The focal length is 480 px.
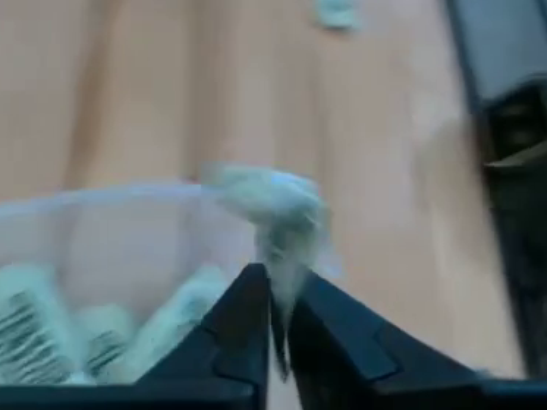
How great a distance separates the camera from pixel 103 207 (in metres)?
0.181

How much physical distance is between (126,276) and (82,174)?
44 mm

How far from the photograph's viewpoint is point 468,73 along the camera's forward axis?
1.062 feet

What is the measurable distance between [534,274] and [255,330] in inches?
9.76

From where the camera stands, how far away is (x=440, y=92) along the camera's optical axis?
0.305 metres

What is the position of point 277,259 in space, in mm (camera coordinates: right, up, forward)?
(1, -11, 99)

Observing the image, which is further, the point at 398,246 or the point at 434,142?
the point at 434,142

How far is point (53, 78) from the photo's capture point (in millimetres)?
190

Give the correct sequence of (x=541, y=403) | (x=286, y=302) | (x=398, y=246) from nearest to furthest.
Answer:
(x=541, y=403)
(x=286, y=302)
(x=398, y=246)

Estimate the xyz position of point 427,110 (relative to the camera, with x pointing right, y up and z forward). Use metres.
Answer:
(0.091, 0.057, 0.293)

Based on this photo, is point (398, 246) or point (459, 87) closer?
point (398, 246)

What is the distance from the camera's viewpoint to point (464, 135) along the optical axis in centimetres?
29.9

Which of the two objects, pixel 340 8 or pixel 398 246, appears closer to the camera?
pixel 398 246

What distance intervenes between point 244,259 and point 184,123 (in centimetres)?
6.7

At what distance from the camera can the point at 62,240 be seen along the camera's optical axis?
6.67 inches

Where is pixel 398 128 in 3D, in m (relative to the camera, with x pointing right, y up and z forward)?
(0.070, 0.044, 0.275)

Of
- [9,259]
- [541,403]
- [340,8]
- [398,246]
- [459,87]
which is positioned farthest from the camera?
[459,87]

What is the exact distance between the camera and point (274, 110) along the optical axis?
238mm

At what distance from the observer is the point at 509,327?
25.9 cm

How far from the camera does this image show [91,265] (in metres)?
0.171

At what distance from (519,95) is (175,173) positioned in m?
0.199

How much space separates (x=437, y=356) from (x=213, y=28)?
0.212 metres

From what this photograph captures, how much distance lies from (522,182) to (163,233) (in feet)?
0.660
